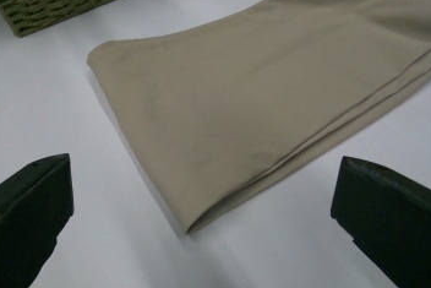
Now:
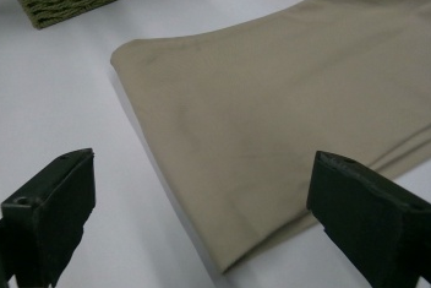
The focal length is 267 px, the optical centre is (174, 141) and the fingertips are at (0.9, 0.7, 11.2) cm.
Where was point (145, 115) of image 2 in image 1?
[118, 106]
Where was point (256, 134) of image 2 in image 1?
[217, 117]
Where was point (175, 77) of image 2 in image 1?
[145, 73]
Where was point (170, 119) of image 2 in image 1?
[141, 109]
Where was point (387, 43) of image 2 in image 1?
[329, 36]
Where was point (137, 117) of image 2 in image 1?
[112, 108]
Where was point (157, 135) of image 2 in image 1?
[130, 122]
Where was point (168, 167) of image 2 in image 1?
[140, 149]
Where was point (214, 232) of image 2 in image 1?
[179, 198]
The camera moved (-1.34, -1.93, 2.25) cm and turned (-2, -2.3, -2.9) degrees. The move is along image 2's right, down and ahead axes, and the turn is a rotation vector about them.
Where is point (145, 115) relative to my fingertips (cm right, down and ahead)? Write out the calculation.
Match in image 1: (118, 106)
Lens distortion: small
Corrected for the turn = (118, 106) rotated by (2, 2.3, 2.9) degrees = (131, 94)
Shift in y = 94 - 115 = -21 px
Pixels from centre = 94 - 141 = -47 px
Depth = (focal length · move down - pixels from centre · move ahead) / shift = (267 · (-1.93) - (-47) · 2.25) / (-21) = (-515.31 - (-105.75)) / (-21) = -409.56 / (-21) = 19.5 cm
Right of the camera = (x - centre x) · depth / focal length = (145 - 174) · 19.5 / 267 = -2.1 cm
Down from the camera = (y - centre y) · depth / focal length = (115 - 141) · 19.5 / 267 = -1.9 cm
From the fingertips = (right, down, depth) - fingertips = (-2.1, -1.9, 19.5) - (0.9, 0.7, 11.2) = (-3.0, -2.6, 8.3) cm
Between the fingers? no
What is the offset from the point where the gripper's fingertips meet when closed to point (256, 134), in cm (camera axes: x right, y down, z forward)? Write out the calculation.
Match in image 1: (217, 117)
Lens distortion: small
Corrected for the turn = (217, 117) rotated by (2, 2.3, 2.9) degrees = (230, 110)
Shift in x = 230 - 256 = -26 px
Pixels from centre = 230 - 174 = 56 px
Depth = (focal length · move right - pixels from centre · move ahead) / shift = (267 · (-1.34) - 56 · 2.25) / (-26) = (-357.78 - 126) / (-26) = -483.78 / (-26) = 18.6 cm
Right of the camera = (x - centre x) · depth / focal length = (256 - 174) · 18.6 / 267 = 5.7 cm
Down from the camera = (y - centre y) · depth / focal length = (134 - 141) · 18.6 / 267 = -0.5 cm
From the fingertips = (right, down, depth) - fingertips = (5.7, -0.5, 18.6) - (0.9, 0.7, 11.2) = (4.8, -1.2, 7.4) cm
Between the fingers? no
